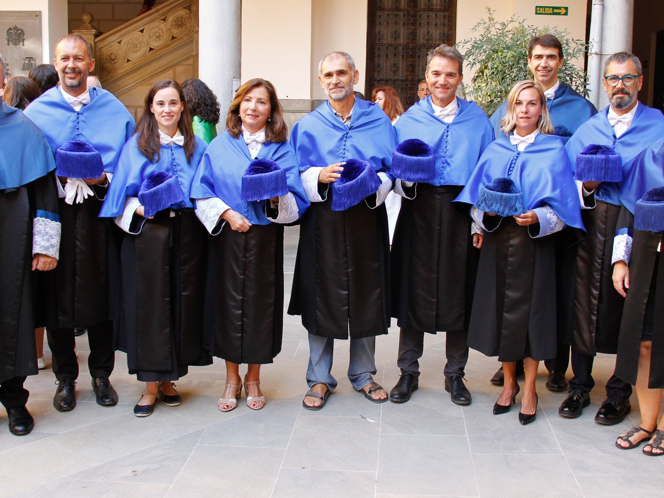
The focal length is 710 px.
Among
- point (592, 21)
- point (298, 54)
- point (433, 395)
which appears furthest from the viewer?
point (298, 54)

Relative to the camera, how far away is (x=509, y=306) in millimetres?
3831

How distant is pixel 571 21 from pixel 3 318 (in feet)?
27.7

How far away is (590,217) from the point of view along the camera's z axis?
3.85m

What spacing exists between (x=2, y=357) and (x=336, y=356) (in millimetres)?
2333

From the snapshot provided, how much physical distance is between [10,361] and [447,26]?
8163 millimetres

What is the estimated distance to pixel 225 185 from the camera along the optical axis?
149 inches

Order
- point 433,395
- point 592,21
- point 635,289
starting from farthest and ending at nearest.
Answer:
point 592,21
point 433,395
point 635,289

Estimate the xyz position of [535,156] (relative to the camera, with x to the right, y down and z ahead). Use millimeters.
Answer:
(1080, -492, 3765)

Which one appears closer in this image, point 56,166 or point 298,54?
point 56,166

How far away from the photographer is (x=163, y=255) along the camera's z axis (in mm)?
3808

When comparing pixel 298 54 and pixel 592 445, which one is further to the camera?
pixel 298 54

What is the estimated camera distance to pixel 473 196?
12.6ft

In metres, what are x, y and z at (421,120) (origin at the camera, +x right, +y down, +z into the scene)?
(0.51, -0.74, 4.07)

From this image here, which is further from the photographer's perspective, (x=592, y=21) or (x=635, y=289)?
(x=592, y=21)

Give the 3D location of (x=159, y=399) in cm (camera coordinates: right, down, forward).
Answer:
(-103, 89, 422)

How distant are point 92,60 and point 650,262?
124 inches

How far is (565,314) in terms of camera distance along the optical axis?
4.00 m

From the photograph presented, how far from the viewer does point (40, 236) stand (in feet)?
11.9

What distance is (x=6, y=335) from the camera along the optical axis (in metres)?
3.59

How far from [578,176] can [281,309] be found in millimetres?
1776

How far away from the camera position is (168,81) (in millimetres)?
3903

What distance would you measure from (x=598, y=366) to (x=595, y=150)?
193 cm
